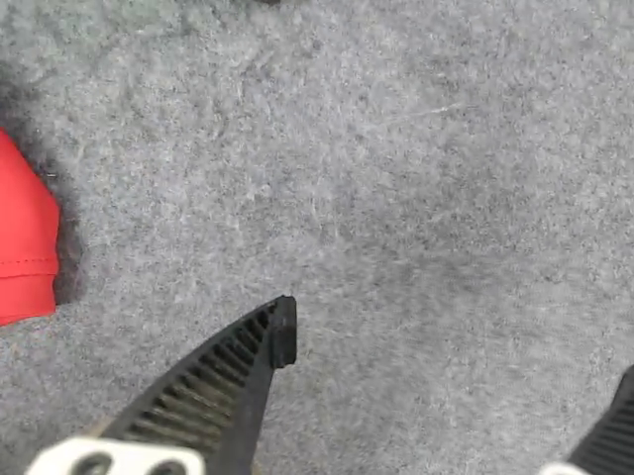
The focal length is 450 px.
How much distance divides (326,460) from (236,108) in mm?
198

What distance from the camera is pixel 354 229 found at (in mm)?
252

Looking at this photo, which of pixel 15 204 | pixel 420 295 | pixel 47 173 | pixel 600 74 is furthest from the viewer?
pixel 600 74

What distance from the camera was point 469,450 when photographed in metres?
0.266

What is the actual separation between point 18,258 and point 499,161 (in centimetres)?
25.7

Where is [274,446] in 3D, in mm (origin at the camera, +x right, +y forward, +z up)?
(-28, 240, -112)

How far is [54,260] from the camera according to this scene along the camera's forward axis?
8.14 inches

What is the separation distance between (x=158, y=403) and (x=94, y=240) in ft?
0.531

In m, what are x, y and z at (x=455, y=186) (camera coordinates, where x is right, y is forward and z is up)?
(0.077, 0.266, 0.031)

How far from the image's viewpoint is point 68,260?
220 mm

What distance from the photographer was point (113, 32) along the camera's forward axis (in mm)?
225

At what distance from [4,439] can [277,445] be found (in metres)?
0.133

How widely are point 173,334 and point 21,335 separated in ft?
0.230

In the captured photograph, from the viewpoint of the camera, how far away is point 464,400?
0.266 meters

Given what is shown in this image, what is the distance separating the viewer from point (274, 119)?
243 millimetres

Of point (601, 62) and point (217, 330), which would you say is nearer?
point (217, 330)

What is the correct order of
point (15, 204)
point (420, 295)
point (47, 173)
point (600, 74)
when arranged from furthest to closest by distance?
point (600, 74), point (420, 295), point (47, 173), point (15, 204)

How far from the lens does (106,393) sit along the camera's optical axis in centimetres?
22.3

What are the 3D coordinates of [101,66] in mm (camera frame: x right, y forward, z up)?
(-112, 224, 86)

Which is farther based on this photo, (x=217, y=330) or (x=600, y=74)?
(x=600, y=74)

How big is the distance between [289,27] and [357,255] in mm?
131

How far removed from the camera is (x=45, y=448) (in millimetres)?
217

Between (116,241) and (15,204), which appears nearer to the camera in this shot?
(15,204)
